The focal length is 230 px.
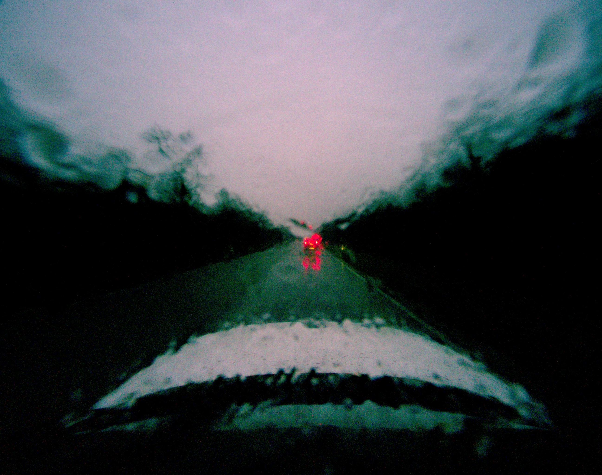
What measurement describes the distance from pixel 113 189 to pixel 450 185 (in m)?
18.9

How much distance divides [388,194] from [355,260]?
6.78 meters

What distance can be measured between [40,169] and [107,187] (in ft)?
11.7

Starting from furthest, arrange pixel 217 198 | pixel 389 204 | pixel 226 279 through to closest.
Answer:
pixel 217 198 → pixel 389 204 → pixel 226 279

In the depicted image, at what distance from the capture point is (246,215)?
124ft

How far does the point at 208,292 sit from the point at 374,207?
21.6m

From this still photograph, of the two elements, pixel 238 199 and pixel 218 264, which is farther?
pixel 238 199

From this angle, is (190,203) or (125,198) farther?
(190,203)

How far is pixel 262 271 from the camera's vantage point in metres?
10.4

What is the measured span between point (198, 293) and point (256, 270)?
441cm

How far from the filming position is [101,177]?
12096mm

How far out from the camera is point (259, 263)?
14.0 metres

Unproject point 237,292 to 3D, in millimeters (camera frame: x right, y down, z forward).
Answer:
(-1975, 1635, 6607)

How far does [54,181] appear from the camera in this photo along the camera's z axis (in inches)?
366

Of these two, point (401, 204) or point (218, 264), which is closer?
point (218, 264)

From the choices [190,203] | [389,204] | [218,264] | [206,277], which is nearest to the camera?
[206,277]

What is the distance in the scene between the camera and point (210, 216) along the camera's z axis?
2696 cm

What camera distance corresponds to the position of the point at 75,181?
11.3m

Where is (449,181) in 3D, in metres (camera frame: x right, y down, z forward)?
(8.11, -3.02, 12.62)

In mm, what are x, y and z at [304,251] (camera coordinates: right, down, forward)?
(-78, 1599, 22997)

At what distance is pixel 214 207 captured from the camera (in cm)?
2869

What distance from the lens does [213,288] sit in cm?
700

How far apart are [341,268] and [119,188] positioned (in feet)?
52.9
